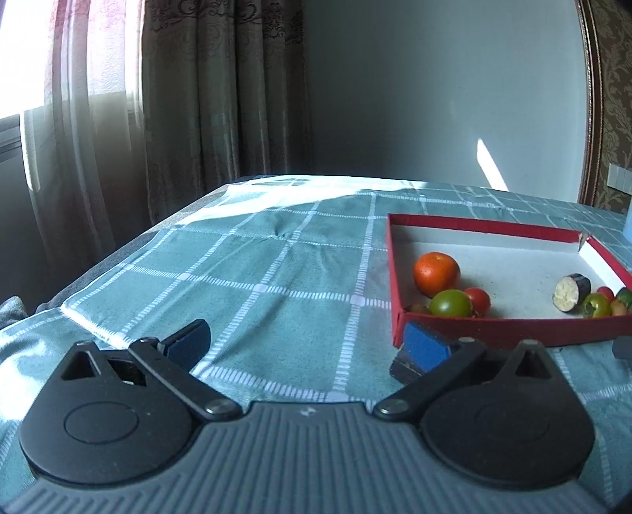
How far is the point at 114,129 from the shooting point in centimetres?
61.2

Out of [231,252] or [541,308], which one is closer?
[541,308]

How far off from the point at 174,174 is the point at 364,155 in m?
0.793

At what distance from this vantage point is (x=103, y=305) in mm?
239

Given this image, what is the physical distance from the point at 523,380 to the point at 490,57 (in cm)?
125.3

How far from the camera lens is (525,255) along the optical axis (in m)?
0.302

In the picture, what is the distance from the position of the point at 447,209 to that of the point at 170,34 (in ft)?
2.915

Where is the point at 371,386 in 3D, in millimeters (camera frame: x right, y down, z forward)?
(40, 85, 168)

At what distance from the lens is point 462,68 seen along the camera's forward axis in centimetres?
87.1

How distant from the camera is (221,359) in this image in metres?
0.188

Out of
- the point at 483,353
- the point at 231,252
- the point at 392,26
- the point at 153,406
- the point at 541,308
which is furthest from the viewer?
the point at 392,26

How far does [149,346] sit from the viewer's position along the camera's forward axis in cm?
8.6

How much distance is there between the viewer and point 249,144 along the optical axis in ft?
3.215

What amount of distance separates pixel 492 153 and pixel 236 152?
0.963m

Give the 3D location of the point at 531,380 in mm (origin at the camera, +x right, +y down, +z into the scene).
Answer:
(61, 36, 57)

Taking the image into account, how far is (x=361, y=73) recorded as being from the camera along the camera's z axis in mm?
1081

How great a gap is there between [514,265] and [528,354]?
262 mm

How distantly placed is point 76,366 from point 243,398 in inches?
4.37

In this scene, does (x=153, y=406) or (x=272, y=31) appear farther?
(x=272, y=31)

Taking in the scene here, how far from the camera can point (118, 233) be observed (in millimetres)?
669

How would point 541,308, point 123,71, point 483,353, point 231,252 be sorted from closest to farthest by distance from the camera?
point 483,353
point 541,308
point 231,252
point 123,71

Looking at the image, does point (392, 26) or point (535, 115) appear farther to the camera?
point (392, 26)

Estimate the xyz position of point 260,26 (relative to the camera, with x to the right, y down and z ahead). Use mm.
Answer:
(-168, -788, 808)
